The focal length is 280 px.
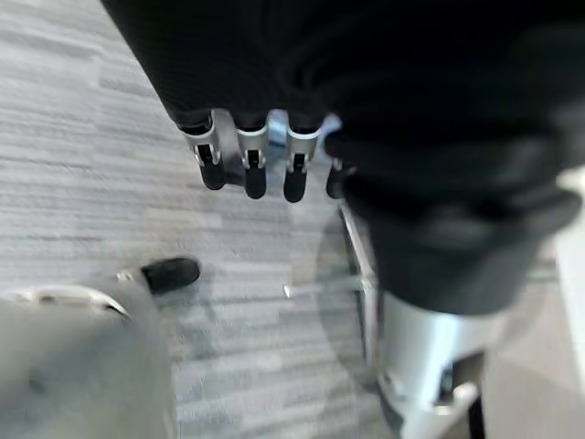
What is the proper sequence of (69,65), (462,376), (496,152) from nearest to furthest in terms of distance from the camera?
(496,152), (462,376), (69,65)

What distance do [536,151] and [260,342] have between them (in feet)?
2.107

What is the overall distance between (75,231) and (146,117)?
0.260 metres

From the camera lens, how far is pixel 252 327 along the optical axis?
61.9cm

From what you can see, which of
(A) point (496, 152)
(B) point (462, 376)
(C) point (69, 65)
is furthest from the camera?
(C) point (69, 65)

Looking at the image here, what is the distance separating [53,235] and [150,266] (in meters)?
0.166

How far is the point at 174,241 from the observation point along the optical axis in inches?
22.67

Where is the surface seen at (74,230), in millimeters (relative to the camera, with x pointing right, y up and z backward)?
(-404, 11, -516)

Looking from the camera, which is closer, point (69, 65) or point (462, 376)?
point (462, 376)

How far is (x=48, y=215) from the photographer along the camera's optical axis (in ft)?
1.657

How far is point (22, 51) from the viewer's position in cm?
51.8

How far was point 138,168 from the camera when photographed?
1.858 ft

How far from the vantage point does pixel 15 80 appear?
50.8 cm

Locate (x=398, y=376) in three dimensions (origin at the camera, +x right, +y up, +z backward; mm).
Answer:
(23, -33, -67)

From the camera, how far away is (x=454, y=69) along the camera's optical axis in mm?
36

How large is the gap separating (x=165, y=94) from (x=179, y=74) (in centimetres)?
1.6

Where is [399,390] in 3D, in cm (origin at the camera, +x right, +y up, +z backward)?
(2.4, -3.7, -6.8)

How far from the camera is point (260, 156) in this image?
0.562 ft

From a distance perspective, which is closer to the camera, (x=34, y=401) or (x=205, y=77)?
(x=205, y=77)

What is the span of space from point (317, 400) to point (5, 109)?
836 mm

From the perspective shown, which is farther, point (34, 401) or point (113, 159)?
point (113, 159)

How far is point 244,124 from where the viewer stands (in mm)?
128

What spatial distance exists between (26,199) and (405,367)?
66.5 centimetres
